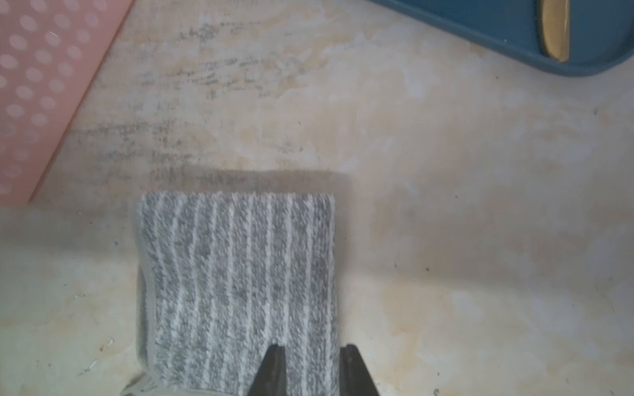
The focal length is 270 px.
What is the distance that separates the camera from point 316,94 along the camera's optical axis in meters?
0.198

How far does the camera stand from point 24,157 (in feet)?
0.702

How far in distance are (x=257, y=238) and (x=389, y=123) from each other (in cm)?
11.5

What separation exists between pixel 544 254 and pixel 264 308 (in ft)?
0.575

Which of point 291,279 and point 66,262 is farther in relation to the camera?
point 66,262

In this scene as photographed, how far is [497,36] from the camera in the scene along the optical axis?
176 mm

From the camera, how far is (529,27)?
172mm

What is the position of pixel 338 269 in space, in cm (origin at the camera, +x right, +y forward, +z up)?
(1.5, 18.2, -4.5)

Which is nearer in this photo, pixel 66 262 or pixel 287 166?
pixel 287 166

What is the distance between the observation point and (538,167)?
165mm

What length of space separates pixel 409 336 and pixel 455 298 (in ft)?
0.119

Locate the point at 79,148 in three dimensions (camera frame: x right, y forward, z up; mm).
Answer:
(-204, 234, 40)

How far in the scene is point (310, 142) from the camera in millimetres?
196

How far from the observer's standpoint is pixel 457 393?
0.161 metres

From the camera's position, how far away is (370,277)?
17.7cm

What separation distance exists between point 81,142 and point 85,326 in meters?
0.141

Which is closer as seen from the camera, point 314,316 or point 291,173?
point 314,316

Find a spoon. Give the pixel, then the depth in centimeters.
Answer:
[554,5], 16.6 centimeters
